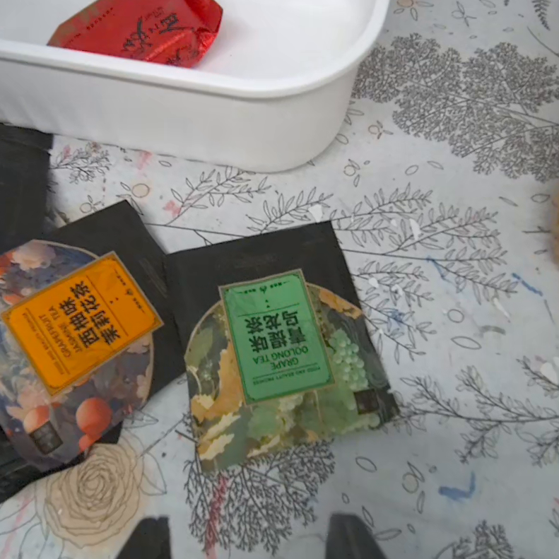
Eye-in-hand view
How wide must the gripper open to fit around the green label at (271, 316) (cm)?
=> 3.5 centimeters.
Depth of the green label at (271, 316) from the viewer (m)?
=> 0.201 meters.
